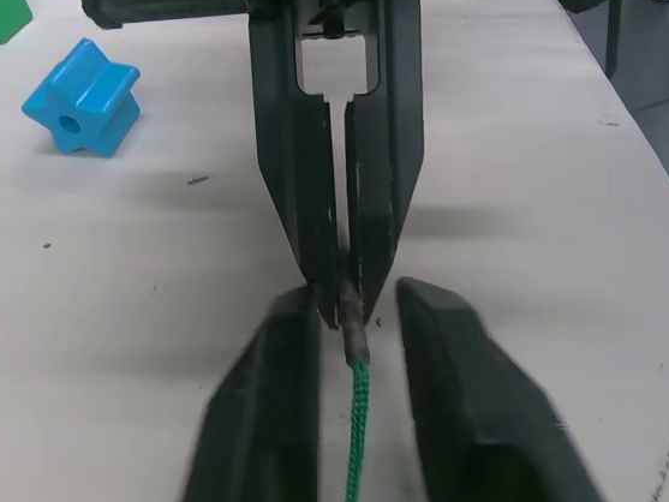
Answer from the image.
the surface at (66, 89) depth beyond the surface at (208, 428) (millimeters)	86
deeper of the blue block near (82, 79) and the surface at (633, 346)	blue block near (82, 79)
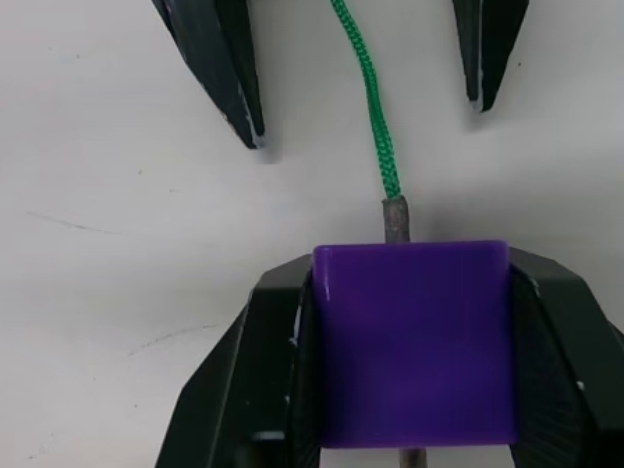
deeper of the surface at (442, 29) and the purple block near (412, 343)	surface at (442, 29)
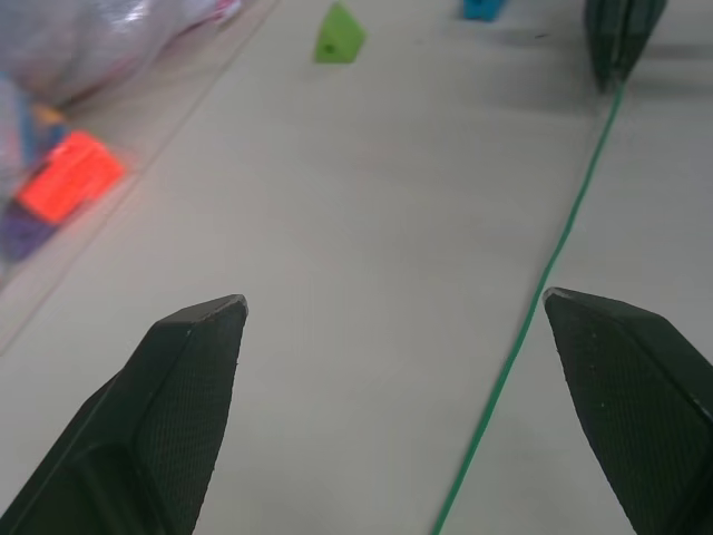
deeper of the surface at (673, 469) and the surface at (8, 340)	surface at (8, 340)
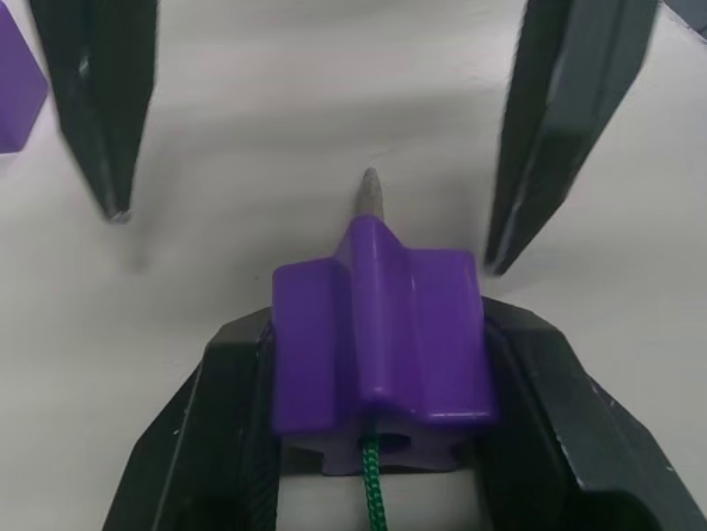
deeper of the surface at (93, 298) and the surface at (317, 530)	surface at (93, 298)
